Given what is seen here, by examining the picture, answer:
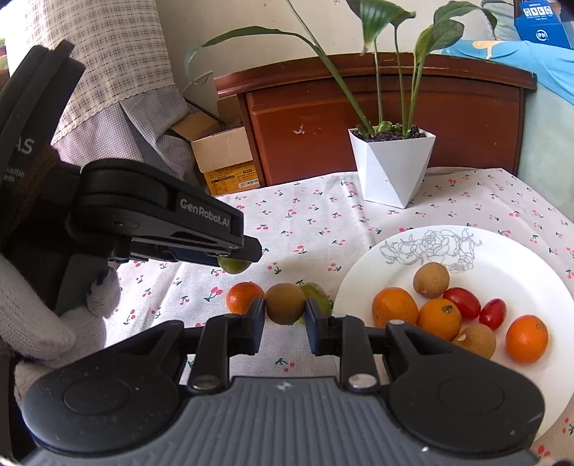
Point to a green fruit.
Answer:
[319, 295]

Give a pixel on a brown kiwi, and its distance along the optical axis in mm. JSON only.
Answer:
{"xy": [285, 303], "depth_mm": 133}

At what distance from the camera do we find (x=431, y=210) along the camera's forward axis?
0.273 metres

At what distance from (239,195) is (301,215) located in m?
0.116

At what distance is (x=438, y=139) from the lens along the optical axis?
31.8 cm

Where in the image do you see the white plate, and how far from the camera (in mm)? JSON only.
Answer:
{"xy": [502, 251], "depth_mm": 178}

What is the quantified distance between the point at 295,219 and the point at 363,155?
107mm

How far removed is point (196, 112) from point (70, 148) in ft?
1.272

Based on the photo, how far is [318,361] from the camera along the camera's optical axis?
160mm

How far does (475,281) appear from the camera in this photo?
0.565 feet

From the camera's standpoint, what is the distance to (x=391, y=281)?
193mm

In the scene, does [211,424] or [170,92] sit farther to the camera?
[170,92]

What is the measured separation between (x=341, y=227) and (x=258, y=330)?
7.79 inches

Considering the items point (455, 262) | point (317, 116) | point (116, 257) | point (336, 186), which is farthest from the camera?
point (336, 186)

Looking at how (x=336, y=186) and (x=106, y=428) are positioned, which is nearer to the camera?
(x=106, y=428)

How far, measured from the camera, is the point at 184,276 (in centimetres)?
25.5

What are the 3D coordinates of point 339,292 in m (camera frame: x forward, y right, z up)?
(0.187, 0.040, -0.037)

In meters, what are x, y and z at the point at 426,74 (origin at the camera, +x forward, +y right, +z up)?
(0.254, 0.181, 0.211)

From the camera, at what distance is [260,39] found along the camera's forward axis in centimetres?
56.9

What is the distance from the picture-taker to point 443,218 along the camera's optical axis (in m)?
0.257
